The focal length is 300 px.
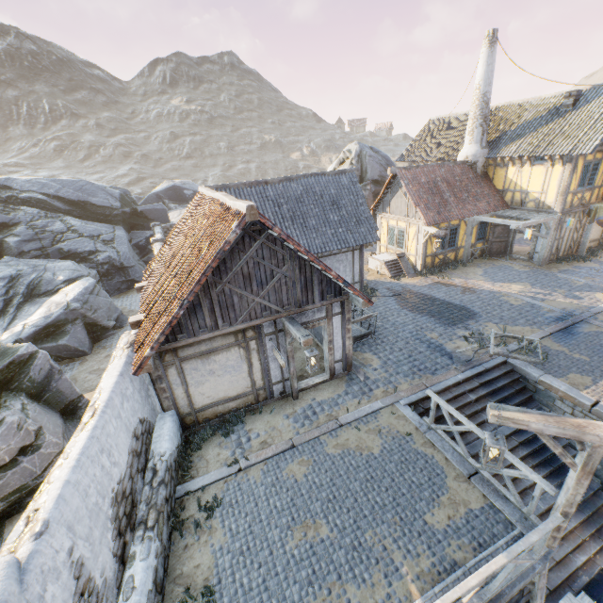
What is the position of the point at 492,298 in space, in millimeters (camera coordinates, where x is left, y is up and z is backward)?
(-9151, 158, -14461)

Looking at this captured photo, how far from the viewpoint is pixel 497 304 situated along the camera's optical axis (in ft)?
45.4

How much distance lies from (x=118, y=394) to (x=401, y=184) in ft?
56.0

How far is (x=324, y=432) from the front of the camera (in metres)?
8.20

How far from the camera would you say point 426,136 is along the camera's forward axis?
24234mm

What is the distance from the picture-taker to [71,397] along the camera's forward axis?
9.40 metres

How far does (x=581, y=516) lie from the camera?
818 centimetres

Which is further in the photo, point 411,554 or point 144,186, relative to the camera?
point 144,186

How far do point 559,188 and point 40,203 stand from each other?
3107 cm

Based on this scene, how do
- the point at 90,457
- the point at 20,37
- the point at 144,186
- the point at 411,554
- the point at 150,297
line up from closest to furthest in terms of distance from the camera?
the point at 90,457
the point at 411,554
the point at 150,297
the point at 144,186
the point at 20,37

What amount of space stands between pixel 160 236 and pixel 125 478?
14.9 m

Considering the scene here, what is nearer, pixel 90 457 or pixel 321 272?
pixel 90 457

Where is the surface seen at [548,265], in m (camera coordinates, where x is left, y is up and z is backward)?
(-14.37, 2.11, -17.52)

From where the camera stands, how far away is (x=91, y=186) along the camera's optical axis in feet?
76.5

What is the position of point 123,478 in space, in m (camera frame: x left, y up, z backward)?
(3.40, -3.38, -5.77)

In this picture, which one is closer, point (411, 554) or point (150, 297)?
point (411, 554)

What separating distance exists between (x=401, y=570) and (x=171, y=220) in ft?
93.7

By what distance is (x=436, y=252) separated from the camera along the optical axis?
17.9m

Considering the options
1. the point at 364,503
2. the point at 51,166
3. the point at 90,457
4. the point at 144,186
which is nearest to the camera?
the point at 90,457

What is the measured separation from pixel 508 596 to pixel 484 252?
1869cm

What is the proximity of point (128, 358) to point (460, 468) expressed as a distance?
26.8ft

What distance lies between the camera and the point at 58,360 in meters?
12.5

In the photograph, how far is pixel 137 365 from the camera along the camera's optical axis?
21.2ft
